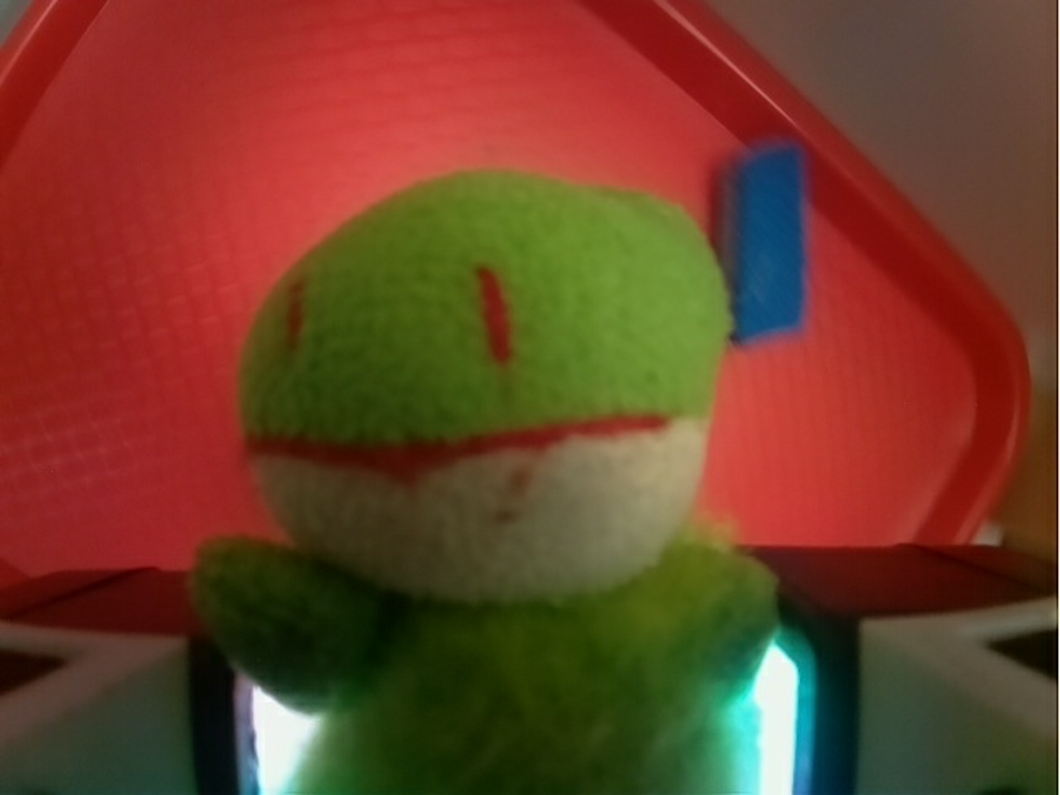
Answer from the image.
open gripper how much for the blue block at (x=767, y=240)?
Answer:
1.4 inches
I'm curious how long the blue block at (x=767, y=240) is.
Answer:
3.0 inches
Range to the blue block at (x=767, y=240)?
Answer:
8.2 inches
